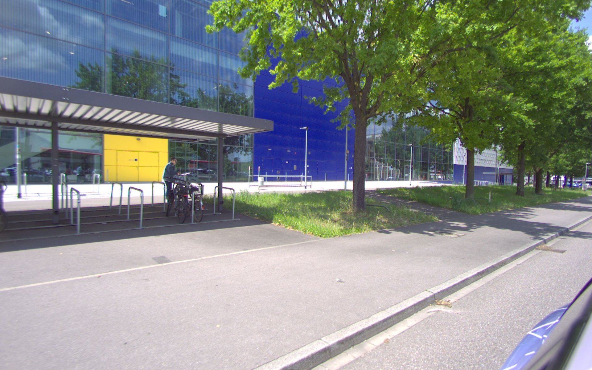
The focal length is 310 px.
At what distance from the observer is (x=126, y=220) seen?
7.76 m

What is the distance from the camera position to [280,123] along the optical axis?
2898 centimetres

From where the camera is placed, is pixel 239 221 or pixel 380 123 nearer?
pixel 239 221

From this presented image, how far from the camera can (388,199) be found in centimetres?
1657

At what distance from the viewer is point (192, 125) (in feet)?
26.5

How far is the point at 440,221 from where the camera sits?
10054 mm

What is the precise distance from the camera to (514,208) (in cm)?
1582

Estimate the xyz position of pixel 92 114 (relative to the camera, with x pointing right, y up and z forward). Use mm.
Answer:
(-4498, 1458, 6917)

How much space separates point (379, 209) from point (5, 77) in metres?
11.6

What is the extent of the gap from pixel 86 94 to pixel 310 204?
8.43m

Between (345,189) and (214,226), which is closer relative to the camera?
(214,226)

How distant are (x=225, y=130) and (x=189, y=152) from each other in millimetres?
34106

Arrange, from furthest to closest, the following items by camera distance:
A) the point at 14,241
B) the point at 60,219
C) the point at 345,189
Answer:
1. the point at 345,189
2. the point at 60,219
3. the point at 14,241

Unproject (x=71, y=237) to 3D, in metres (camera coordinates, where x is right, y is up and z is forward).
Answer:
(-4.31, -1.05, 5.98)

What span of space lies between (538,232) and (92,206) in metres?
13.7

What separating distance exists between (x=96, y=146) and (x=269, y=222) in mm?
17164

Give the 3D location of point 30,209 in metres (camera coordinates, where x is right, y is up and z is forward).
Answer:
(-7.67, -0.79, 8.99)

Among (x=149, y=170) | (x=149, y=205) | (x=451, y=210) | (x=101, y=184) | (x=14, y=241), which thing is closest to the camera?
(x=14, y=241)

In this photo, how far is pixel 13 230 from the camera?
6.35 meters

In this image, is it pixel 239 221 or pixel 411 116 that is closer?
pixel 239 221

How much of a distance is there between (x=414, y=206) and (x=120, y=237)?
38.8ft

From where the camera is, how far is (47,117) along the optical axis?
6950 mm

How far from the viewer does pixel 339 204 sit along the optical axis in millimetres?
13080
